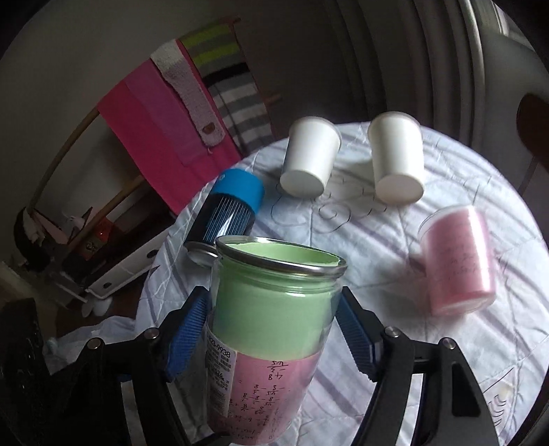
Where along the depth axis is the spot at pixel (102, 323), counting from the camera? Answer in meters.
0.585m
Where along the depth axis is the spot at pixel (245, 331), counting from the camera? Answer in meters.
0.077m
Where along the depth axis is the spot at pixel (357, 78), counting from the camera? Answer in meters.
0.822m
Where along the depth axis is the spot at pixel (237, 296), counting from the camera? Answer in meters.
0.080m
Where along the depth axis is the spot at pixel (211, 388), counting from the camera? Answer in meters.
0.086m
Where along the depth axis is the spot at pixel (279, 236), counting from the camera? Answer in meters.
0.232m
